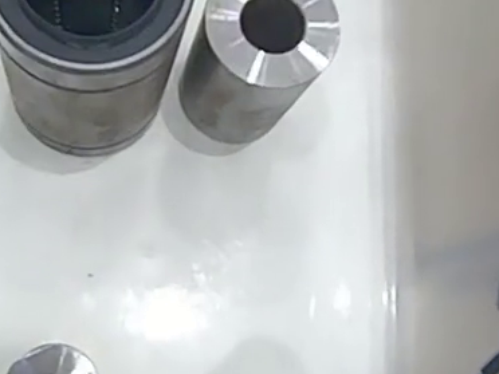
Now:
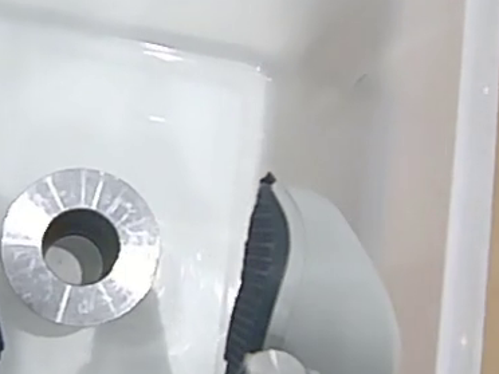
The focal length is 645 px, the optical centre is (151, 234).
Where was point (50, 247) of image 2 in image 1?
[236, 38]
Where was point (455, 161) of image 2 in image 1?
out of view
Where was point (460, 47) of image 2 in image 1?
out of view
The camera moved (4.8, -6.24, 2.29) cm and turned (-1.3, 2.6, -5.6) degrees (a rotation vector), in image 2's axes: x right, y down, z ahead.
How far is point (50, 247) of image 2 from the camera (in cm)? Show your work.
Same point in image 1: (236, 38)
Lens distortion: small
Corrected for the turn = (236, 38) rotated by (1.3, -2.6, 5.6) degrees = (226, 31)
Disparity in y = 31 - 247 = -216 px
Pixels from centre = 31 - 234 = -203 px
Depth = (focal length * move down - pixels from centre * move ahead) / disparity = (645 * (-6.24) - (-203) * 2.29) / (-216) = (-4024.8 - (-464.87)) / (-216) = -3559.93 / (-216) = 16.5 cm
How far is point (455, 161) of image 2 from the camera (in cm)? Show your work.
Same point in image 1: out of view, so can't triangulate
Depth by eye ~ 12.1 cm
